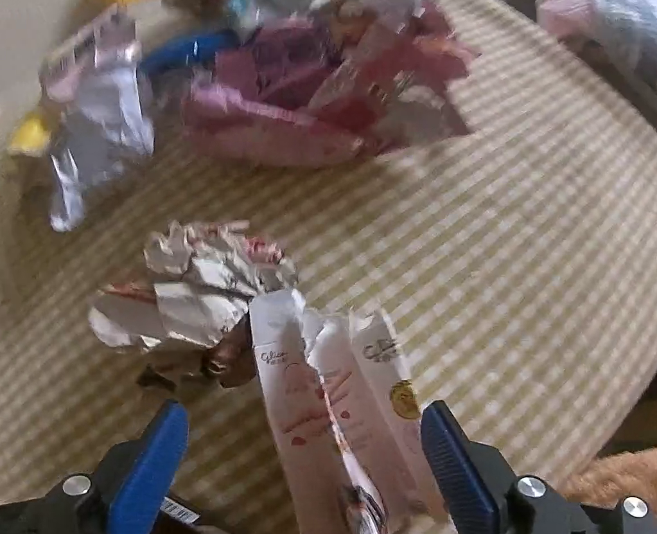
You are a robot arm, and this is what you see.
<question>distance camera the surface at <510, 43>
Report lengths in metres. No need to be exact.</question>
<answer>0.27 metres</answer>
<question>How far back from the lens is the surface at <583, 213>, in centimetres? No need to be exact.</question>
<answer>20 centimetres</answer>
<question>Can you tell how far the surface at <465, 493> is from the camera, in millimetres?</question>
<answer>75 millimetres</answer>
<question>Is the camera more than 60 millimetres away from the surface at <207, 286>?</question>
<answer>yes</answer>
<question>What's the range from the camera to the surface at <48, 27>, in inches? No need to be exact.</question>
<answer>18 inches</answer>
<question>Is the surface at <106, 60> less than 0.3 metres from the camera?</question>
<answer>yes</answer>
